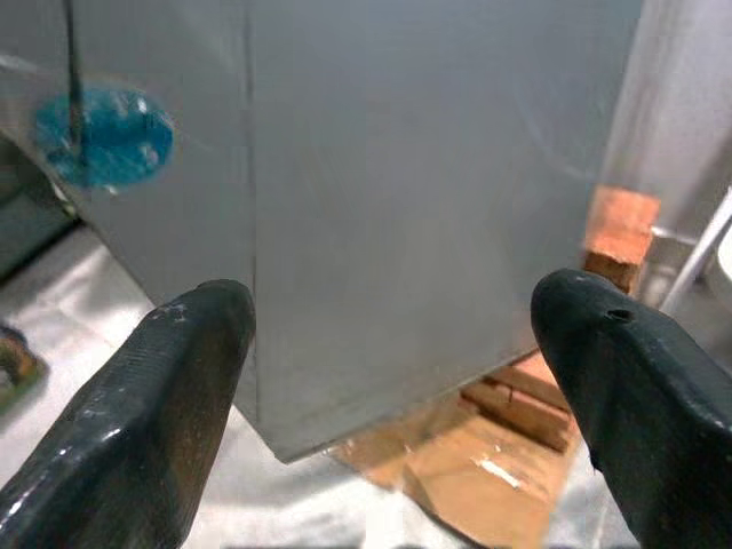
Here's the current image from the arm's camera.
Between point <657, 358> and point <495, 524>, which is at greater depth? Point <495, 524>.
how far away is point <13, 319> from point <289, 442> Approx. 107.1 centimeters.
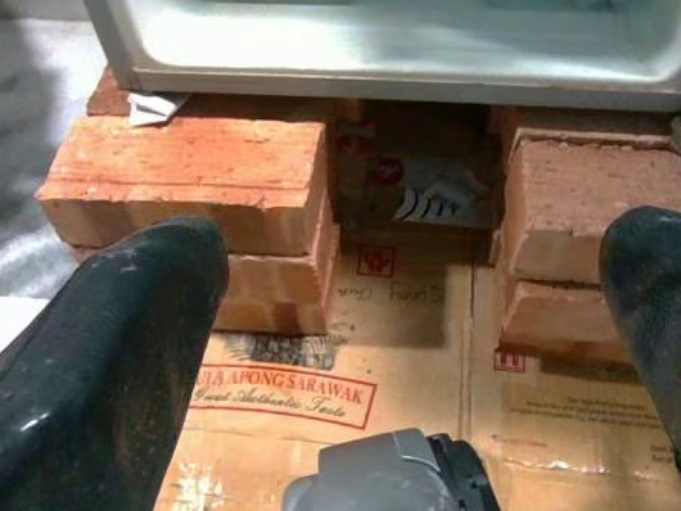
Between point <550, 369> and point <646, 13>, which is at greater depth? Point <550, 369>.
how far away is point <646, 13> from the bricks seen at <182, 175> Approx. 37.7 centimeters.
